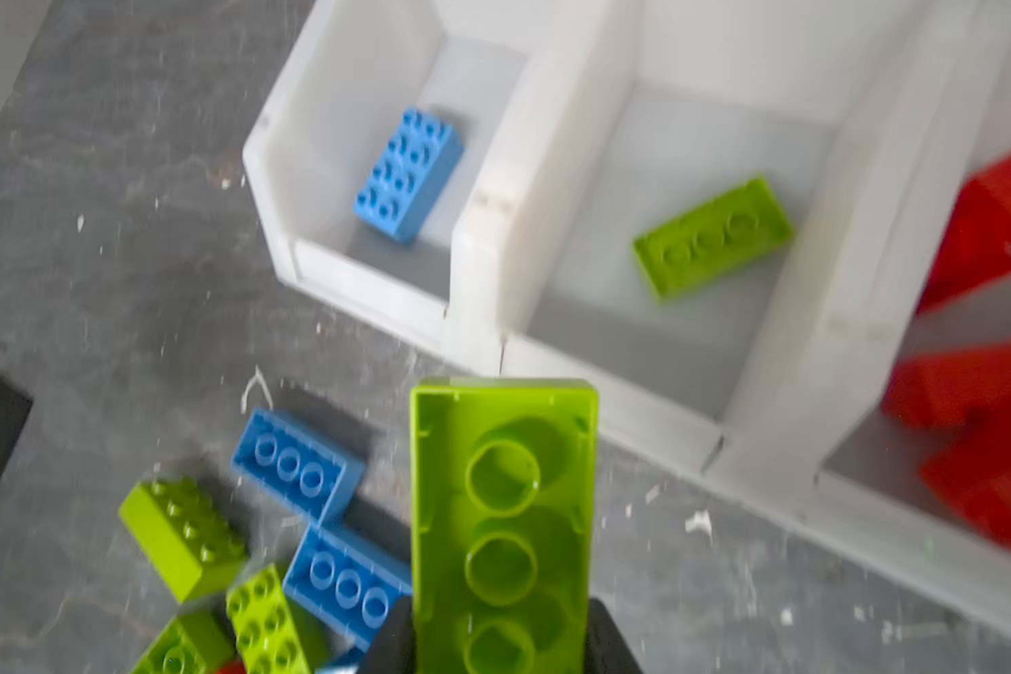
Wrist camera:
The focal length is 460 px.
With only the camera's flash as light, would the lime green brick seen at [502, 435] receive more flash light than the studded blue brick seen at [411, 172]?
yes
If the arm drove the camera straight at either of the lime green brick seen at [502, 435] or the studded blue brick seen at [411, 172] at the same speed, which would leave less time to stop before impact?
the lime green brick
